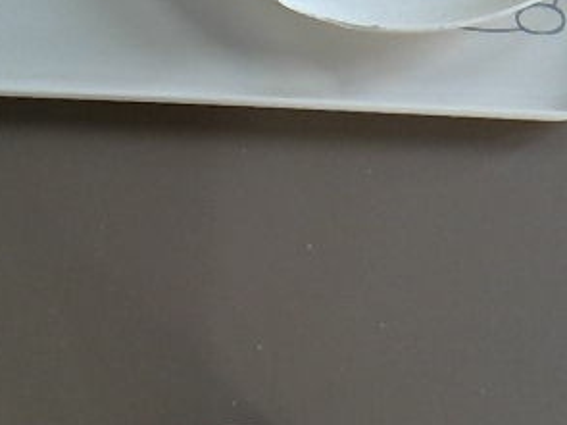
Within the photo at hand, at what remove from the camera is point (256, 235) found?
347 millimetres

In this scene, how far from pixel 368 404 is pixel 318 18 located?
147 millimetres

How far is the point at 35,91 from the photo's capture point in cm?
34.1

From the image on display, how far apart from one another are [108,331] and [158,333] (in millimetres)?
20

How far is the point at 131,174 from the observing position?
349 mm

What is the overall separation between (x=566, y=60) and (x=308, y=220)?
0.116 meters

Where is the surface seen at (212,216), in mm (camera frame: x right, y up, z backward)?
(-28, -2, -348)

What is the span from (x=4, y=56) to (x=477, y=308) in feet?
0.688

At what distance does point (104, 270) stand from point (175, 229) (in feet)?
0.105

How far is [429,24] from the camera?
1.102 feet

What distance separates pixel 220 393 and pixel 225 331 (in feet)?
0.078

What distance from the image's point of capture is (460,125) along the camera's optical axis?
355 mm

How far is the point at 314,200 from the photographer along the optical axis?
13.77 inches

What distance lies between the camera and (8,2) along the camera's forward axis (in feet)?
1.163

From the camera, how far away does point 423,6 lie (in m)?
0.351

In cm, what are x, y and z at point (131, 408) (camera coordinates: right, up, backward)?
(-5.9, -7.6, -33.7)

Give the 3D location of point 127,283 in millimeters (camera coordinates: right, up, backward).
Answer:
(-61, -28, -343)

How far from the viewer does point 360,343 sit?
0.343 m
